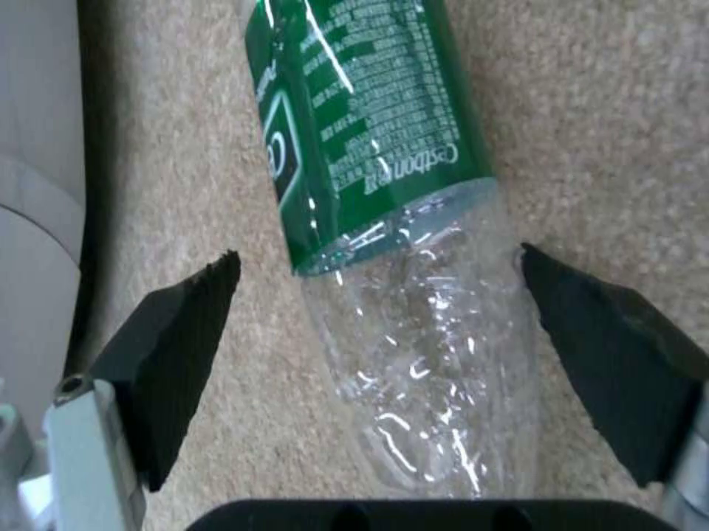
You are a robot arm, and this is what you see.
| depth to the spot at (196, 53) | 22.0 cm |
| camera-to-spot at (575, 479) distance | 12.7 cm |
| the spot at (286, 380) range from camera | 19.6 cm |
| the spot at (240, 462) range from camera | 21.8 cm |
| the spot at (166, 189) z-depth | 24.1 cm |
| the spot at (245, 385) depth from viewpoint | 21.3 cm |
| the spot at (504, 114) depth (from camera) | 13.5 cm |
